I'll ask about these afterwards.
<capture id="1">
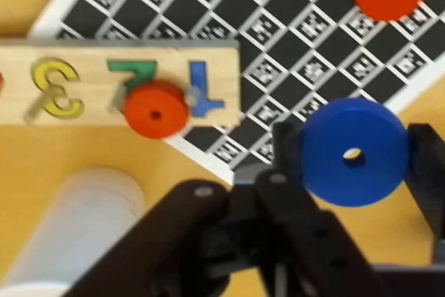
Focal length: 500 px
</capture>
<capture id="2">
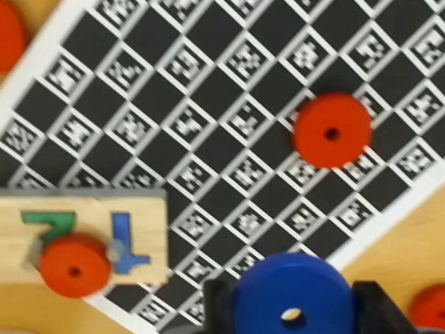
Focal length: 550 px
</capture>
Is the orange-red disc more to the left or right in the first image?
Left
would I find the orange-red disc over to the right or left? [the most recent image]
Left
